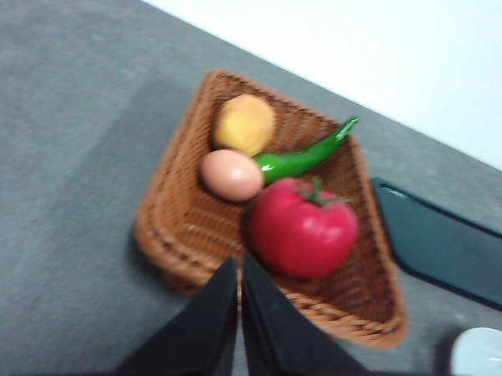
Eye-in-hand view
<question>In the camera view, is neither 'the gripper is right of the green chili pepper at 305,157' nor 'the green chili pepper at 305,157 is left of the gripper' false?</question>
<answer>no</answer>
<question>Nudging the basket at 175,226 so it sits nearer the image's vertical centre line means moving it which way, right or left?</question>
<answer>right</answer>
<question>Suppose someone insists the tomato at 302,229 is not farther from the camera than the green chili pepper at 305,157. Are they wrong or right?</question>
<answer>right</answer>
